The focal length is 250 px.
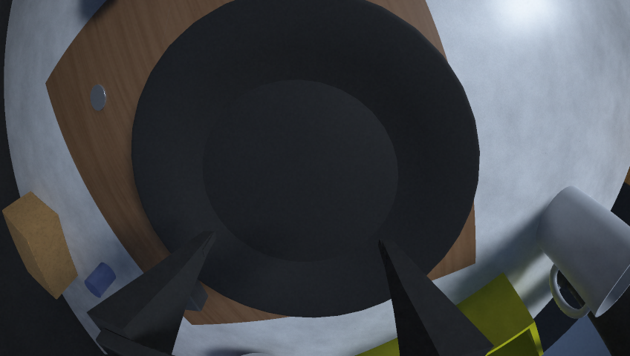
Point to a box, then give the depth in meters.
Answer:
[47, 240], 0.191 meters

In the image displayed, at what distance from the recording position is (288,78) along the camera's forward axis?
13.9cm

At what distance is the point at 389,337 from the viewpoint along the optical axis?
0.25 meters

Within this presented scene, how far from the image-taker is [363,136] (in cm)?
15.1

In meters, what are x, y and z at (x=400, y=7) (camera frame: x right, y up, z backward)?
(0.052, 0.103, -0.121)

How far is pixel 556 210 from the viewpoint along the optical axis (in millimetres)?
156

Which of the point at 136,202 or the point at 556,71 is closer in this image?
the point at 556,71

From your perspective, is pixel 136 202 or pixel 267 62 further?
pixel 136 202

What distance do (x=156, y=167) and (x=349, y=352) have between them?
0.30 m

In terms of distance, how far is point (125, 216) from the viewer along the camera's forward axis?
0.20 metres

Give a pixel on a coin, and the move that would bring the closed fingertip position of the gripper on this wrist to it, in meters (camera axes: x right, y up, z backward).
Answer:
(98,97), offset (-0.173, 0.098, -0.030)

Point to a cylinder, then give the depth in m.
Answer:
(99,279), 0.213 m

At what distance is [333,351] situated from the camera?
263mm

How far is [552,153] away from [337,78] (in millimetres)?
200

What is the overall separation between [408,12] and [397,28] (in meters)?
0.03

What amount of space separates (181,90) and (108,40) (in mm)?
101

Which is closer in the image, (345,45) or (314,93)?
(345,45)

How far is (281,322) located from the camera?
0.788ft

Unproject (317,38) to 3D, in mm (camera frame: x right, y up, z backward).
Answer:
(1, 76, -121)

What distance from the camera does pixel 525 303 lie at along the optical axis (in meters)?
0.23

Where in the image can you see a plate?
(304,151)

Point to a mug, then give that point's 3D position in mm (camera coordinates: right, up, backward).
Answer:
(572, 248), at (222, -61, -127)
